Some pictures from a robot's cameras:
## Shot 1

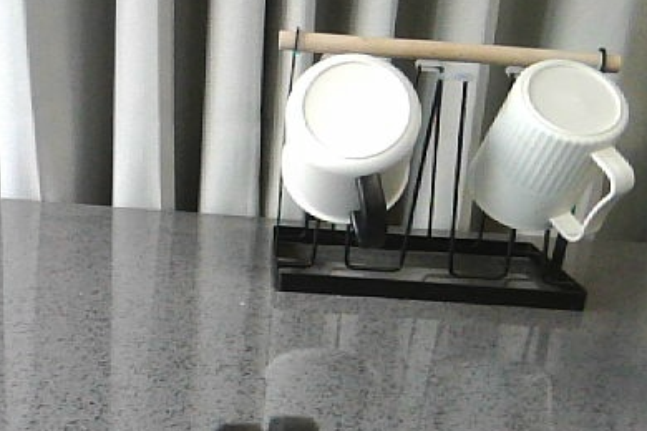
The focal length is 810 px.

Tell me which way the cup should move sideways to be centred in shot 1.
left
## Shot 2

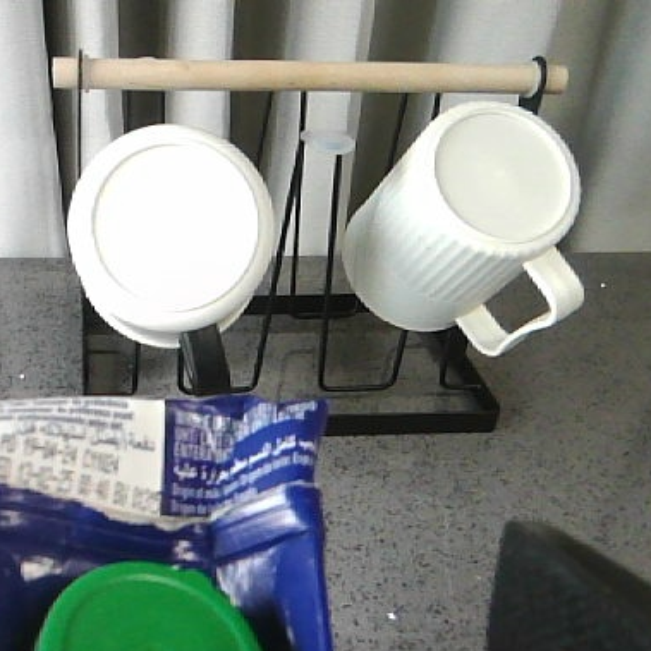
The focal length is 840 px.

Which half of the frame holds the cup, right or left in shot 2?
right
